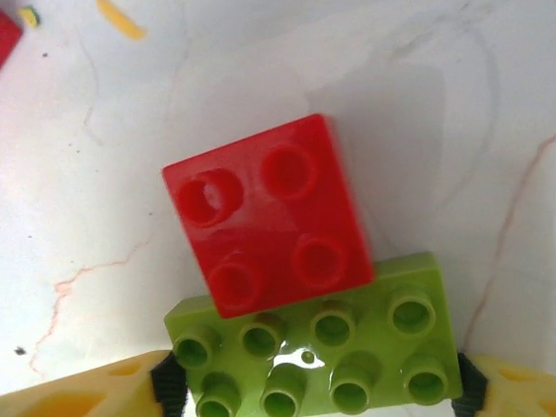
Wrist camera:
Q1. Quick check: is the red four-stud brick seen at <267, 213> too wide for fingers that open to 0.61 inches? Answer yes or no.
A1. yes

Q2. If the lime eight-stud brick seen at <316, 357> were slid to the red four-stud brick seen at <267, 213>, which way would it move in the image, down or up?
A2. up

